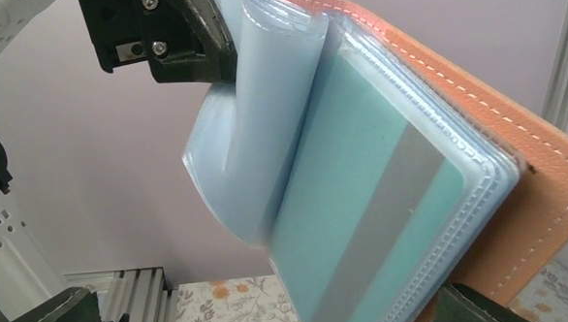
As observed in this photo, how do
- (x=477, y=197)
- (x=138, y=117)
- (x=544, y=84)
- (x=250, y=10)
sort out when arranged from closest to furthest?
(x=477, y=197) < (x=250, y=10) < (x=138, y=117) < (x=544, y=84)

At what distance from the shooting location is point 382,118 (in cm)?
10.4

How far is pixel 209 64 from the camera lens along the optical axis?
0.148 m

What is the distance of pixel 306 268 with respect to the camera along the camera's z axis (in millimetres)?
142

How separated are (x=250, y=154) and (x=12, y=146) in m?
0.677

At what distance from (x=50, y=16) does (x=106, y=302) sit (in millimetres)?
471

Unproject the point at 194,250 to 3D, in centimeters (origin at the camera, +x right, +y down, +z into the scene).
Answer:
(-17.1, 17.0, 78.3)

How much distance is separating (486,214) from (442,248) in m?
0.013

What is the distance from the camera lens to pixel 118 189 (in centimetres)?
71.1

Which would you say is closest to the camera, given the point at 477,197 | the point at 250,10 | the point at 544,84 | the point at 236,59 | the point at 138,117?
the point at 477,197

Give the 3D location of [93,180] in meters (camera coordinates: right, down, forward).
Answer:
(-0.328, 0.034, 0.698)

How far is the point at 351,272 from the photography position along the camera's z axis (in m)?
0.121

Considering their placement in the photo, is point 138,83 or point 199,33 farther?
point 138,83

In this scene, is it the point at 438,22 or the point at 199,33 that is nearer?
the point at 199,33

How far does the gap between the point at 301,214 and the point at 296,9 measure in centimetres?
6.6

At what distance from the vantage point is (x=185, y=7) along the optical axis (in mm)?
147

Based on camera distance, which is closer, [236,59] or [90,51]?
[236,59]

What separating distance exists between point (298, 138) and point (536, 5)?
721 mm

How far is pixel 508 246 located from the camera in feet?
0.295

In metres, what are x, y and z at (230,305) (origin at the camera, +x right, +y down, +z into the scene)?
(-0.092, 0.245, 0.704)

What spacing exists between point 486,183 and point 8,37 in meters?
0.345

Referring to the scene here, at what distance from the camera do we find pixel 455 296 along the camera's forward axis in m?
0.090

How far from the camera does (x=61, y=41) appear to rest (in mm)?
601
